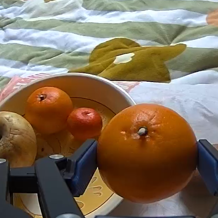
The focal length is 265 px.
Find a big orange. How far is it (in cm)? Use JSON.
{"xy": [147, 152], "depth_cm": 11.8}
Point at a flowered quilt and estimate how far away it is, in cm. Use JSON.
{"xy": [141, 16], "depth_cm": 78.8}
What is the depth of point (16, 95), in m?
0.31
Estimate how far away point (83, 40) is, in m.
0.74
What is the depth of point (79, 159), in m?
0.11
